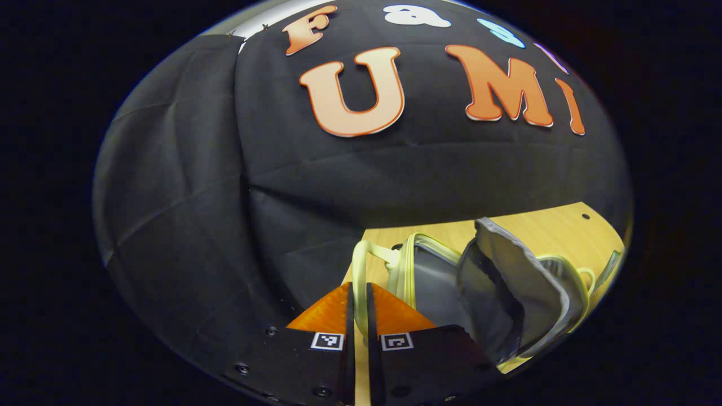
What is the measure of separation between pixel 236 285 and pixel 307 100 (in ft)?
2.61

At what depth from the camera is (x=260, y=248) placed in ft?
2.18

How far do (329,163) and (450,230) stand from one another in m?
0.51

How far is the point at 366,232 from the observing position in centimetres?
71.2

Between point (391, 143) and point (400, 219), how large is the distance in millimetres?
317

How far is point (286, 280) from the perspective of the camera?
0.75 meters

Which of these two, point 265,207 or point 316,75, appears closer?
point 316,75

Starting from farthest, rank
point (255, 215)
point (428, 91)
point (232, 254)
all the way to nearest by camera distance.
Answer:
point (255, 215)
point (232, 254)
point (428, 91)

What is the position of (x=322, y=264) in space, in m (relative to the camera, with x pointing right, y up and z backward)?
(-0.168, -0.291, -0.745)

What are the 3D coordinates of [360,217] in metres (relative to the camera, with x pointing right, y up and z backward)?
(-0.002, -0.048, -0.674)

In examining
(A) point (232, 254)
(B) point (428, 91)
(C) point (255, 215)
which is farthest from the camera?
(C) point (255, 215)

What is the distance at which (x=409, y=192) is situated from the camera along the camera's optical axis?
0.57 metres

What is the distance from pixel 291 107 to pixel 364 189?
1.359 ft

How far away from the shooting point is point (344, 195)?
62.1 cm

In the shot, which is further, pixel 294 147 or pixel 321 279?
pixel 321 279

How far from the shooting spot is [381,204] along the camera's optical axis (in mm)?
618

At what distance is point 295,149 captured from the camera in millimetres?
565

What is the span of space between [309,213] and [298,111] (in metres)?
0.43

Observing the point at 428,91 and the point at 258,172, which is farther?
the point at 258,172

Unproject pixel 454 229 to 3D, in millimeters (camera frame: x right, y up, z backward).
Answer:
(351, -96, -604)

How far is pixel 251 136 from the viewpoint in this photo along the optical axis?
55.4cm

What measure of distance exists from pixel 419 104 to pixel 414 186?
0.968ft

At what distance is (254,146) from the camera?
571 millimetres
